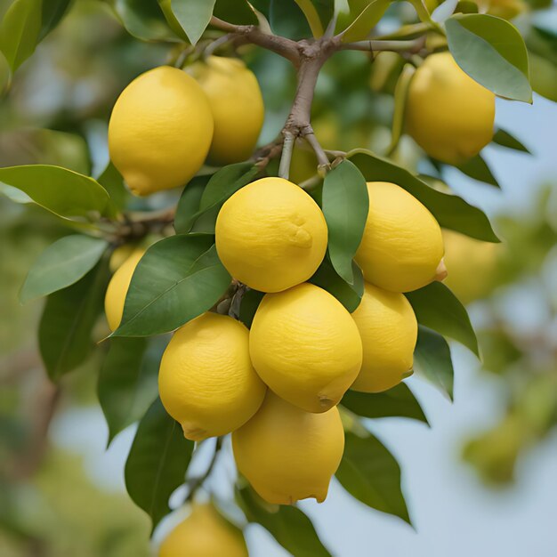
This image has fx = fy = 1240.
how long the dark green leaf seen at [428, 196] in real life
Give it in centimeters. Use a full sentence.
The overall length of the dark green leaf seen at [428, 196] works out to 10.1 centimeters.
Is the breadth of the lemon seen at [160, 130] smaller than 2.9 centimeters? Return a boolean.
false
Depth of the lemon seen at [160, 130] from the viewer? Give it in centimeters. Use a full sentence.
The camera is separated from the lemon seen at [160, 130] by 71.5 centimeters.
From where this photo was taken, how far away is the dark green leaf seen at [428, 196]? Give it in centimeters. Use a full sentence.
The dark green leaf seen at [428, 196] appears at a camera distance of 73.4 centimeters.
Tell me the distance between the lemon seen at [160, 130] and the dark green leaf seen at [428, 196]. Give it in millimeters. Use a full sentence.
distance from the lemon seen at [160, 130] to the dark green leaf seen at [428, 196] is roughly 162 millimeters
